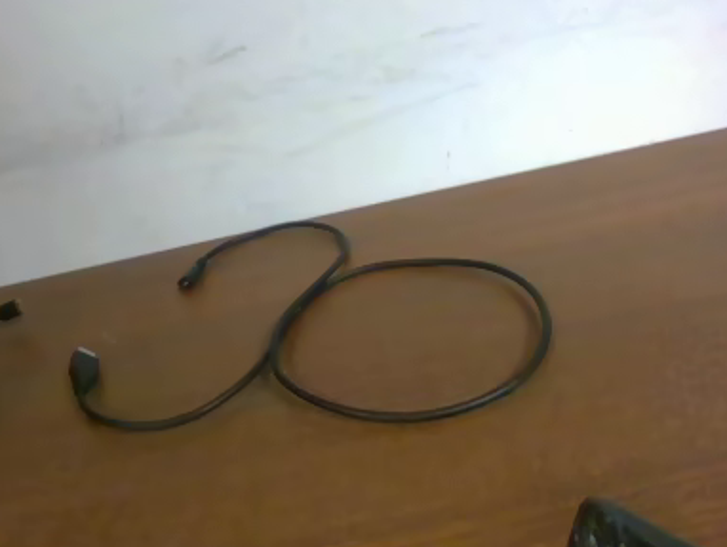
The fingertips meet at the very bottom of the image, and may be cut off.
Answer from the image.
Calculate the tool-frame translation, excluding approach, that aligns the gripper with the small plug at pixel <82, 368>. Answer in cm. Left 15.0cm and down 16.9cm.
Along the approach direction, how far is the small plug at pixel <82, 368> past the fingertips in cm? 31.8cm.
